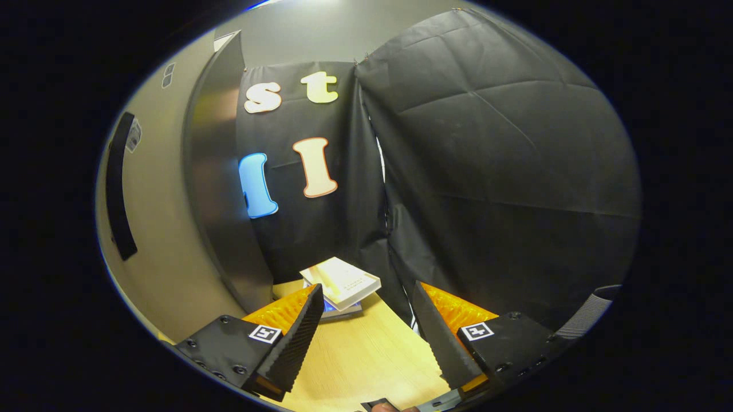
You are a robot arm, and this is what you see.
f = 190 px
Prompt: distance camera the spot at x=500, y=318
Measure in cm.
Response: Depth: 6.1 cm.

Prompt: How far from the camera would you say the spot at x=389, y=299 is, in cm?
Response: Its depth is about 86.9 cm.

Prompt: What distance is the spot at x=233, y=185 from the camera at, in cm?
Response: Around 40.4 cm.

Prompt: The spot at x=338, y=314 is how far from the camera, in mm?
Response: 467 mm from the camera.

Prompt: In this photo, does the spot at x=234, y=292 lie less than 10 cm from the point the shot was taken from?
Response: No.

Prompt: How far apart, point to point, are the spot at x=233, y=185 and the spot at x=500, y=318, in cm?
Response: The distance is about 58.3 cm.

